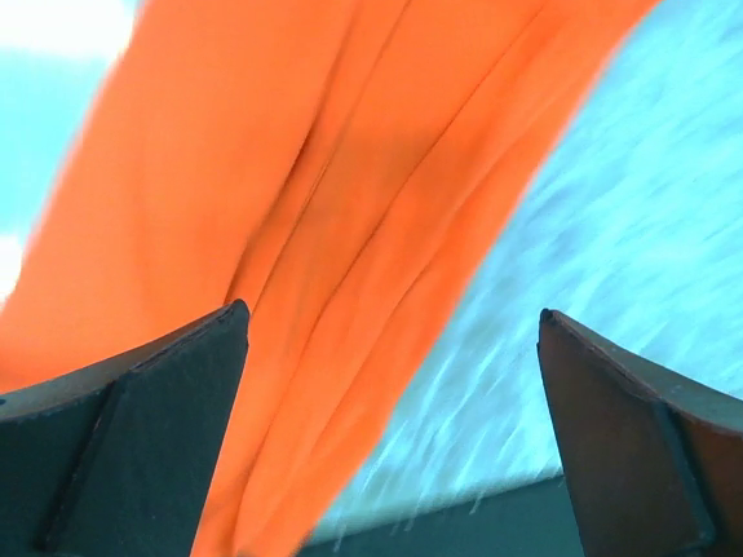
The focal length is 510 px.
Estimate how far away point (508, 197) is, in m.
0.311
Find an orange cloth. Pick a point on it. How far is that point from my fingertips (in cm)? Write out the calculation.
Where the fingertips would meet: at (391, 318), depth ~ 14.9 cm
Orange cloth: at (323, 124), depth ~ 25.6 cm
Ahead = object depth - fingertip depth = 25.6 - 14.9 = 10.7 cm
Right of the fingertips ~ -3.9 cm
Down from the fingertips ~ -8.5 cm
Straight-line distance = sqrt(ahead**2 + right**2 + down**2) = sqrt(10.7**2 + (-3.9)**2 + (-8.5)**2) = 14.2 cm
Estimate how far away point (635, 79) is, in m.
0.327
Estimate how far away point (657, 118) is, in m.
0.341
